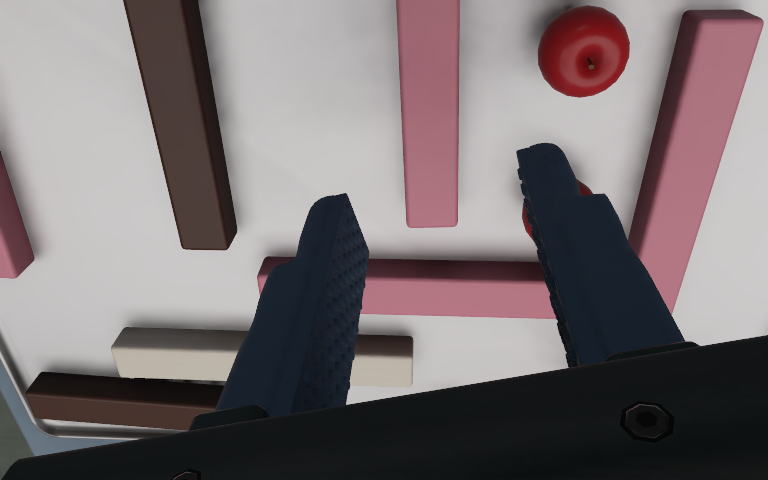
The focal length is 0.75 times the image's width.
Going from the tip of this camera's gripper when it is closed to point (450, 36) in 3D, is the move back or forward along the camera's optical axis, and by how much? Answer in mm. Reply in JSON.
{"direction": "forward", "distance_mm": 33}

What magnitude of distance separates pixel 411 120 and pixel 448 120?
0.013 m

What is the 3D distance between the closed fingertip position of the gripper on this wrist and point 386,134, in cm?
7.7

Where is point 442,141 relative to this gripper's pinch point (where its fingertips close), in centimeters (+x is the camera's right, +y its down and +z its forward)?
(0.6, -2.5, 5.2)

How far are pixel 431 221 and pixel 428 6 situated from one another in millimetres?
77

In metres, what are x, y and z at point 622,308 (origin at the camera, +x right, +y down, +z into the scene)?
(0.035, 0.010, 0.086)

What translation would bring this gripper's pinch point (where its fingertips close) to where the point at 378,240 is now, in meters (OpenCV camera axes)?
(-0.016, 0.010, 0.095)

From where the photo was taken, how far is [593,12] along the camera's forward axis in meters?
0.175

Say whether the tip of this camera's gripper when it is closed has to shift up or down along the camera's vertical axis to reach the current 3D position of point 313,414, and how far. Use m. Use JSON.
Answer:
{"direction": "down", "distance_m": 0.030}

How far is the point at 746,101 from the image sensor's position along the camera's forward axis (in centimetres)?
20.7

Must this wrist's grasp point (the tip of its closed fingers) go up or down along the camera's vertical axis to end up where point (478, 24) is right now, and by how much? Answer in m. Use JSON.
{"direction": "up", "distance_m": 0.064}

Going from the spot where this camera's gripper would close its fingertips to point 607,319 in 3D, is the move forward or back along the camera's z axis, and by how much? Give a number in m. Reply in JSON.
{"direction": "back", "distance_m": 0.067}

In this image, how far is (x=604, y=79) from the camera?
7.09 inches

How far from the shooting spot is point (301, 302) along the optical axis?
11.4cm

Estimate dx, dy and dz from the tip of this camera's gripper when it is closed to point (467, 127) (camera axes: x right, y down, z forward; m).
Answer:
(0.017, -0.033, 0.066)

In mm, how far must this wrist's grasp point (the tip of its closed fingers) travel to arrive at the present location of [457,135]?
59

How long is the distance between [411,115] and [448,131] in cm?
1.4

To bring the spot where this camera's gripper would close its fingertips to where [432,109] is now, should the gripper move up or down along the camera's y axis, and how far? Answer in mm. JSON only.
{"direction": "up", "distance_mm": 35}

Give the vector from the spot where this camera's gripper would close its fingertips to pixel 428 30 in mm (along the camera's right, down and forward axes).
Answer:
(0, -57, 33)

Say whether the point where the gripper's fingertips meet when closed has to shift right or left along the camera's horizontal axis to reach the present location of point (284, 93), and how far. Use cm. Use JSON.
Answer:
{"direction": "left", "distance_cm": 5.1}
